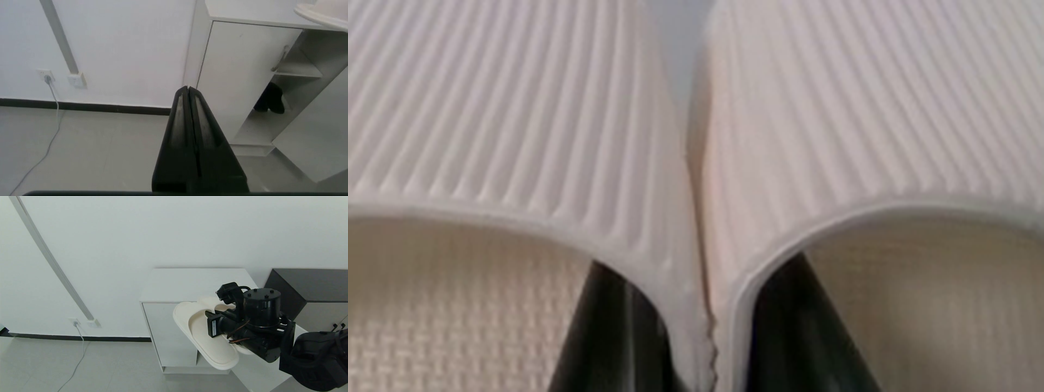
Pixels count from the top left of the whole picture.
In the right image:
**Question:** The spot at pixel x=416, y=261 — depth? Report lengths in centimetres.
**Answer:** 14.3 centimetres

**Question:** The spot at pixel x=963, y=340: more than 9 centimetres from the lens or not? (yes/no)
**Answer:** yes

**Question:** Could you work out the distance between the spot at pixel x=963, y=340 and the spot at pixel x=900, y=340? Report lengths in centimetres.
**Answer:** 1.0 centimetres

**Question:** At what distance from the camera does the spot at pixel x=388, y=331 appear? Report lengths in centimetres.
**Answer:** 13.7 centimetres

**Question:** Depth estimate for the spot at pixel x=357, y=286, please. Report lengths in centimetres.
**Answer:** 14.0 centimetres

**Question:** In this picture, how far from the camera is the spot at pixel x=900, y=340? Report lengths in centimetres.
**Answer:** 12.9 centimetres

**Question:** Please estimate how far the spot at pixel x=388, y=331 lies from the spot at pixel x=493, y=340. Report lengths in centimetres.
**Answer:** 1.9 centimetres

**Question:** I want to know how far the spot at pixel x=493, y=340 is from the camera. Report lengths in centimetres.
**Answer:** 13.6 centimetres

